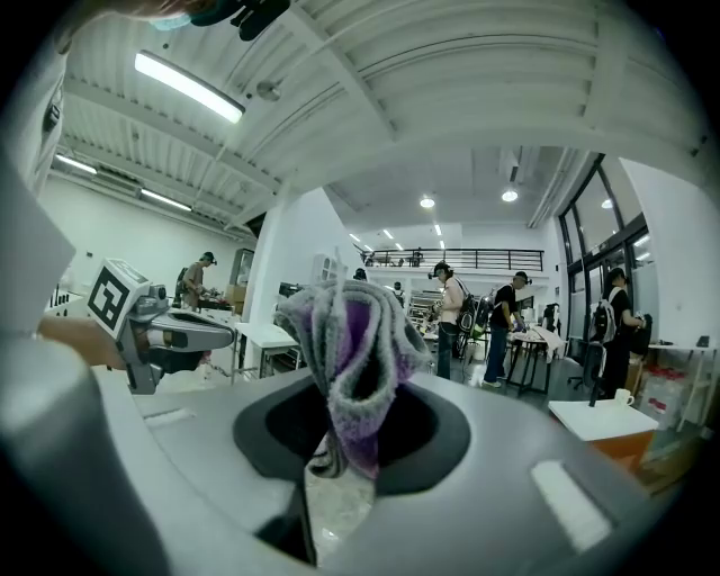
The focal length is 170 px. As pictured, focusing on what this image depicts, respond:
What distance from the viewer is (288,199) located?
218.5cm

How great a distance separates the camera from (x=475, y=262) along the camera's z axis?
5851mm

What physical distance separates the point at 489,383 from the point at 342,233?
4.64m

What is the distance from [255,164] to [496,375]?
4.71m

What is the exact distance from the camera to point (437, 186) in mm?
5672

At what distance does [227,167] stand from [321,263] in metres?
2.57

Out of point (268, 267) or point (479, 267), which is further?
point (479, 267)

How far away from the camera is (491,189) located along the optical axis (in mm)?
4799

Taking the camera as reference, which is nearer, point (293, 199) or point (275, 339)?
point (275, 339)

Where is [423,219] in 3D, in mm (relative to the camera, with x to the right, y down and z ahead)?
(3074, -2887, 7187)

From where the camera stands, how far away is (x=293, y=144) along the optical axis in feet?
5.46

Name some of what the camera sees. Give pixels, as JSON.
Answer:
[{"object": "cloth", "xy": [350, 350]}]

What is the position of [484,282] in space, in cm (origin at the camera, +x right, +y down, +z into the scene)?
(473.4, -2.1, 542.9)

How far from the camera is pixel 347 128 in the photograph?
1.40m

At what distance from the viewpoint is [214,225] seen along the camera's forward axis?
12.814 feet

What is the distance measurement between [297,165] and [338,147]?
71.1cm

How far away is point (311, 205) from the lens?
3.60 meters

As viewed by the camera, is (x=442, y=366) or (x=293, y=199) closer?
(x=442, y=366)
